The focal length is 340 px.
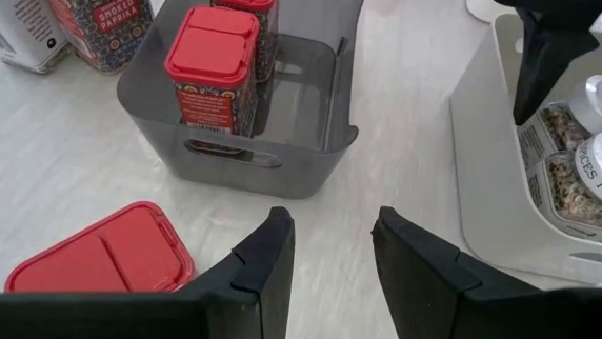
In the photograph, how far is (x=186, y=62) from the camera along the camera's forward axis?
0.651 feet

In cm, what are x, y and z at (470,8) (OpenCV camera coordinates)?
(20.7, -19.6, 41.1)

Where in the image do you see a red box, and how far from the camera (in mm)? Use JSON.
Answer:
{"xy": [103, 253], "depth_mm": 153}

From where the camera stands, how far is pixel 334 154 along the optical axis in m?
0.19

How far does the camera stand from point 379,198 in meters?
0.27

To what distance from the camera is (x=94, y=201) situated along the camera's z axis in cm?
23.7

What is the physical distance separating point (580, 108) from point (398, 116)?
140 millimetres

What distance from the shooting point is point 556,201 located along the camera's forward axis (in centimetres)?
18.8

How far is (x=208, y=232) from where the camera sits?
23.8 centimetres

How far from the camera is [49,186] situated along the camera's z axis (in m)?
0.24

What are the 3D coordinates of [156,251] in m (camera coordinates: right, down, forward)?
(-0.067, 0.038, 0.158)

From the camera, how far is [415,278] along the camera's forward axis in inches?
2.95

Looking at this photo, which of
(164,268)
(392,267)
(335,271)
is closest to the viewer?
(392,267)

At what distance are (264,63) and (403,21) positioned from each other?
0.19m

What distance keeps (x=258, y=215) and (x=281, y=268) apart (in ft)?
0.57

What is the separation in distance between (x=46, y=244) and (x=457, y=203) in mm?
298

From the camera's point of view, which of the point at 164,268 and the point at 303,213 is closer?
the point at 164,268

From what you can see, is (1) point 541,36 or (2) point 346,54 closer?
(1) point 541,36
